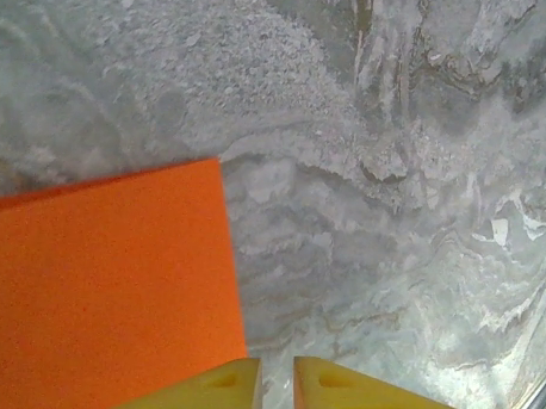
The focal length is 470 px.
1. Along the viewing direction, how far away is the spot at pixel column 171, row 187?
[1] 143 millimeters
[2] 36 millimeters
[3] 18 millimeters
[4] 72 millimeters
1
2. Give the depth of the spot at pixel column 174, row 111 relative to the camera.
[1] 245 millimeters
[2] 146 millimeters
2
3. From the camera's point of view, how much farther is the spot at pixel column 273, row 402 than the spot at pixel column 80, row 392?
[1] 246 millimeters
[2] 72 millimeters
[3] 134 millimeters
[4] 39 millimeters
2
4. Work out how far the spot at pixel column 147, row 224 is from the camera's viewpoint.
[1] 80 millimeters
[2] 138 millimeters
2
